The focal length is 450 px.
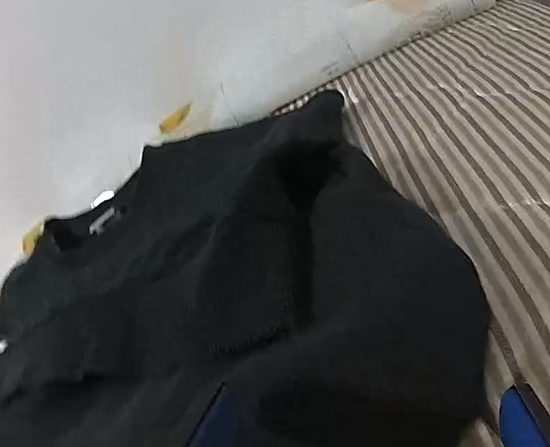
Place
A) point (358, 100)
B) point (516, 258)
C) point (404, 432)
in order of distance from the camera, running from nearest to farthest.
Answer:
point (404, 432)
point (516, 258)
point (358, 100)

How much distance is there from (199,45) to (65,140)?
7.33 inches

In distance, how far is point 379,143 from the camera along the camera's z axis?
301mm

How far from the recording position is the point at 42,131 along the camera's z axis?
463 millimetres

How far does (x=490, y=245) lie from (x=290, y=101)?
0.25m

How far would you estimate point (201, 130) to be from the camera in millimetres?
414

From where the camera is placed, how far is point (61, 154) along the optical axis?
48.0 centimetres

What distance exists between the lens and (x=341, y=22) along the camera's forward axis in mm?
409

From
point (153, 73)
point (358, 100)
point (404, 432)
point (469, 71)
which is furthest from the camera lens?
point (153, 73)

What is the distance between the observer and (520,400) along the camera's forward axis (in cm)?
9.1

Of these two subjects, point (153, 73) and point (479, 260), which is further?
point (153, 73)

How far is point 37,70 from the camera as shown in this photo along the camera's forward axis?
425 mm

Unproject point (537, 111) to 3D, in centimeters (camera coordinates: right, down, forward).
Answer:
(16.0, -7.5, 24.2)

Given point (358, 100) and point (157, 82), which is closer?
point (358, 100)

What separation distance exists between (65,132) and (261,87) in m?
0.23

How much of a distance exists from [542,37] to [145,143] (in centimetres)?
40.0

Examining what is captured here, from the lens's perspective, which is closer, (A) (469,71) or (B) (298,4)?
(A) (469,71)

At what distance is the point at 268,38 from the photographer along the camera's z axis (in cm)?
42.0

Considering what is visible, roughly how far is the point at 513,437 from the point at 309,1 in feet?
1.35

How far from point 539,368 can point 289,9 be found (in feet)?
1.26

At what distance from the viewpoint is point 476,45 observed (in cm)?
33.1

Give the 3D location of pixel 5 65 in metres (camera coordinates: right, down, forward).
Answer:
(-0.308, -0.180, 0.416)

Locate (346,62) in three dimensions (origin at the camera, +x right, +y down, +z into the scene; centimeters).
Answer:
(5.9, -14.4, 38.1)
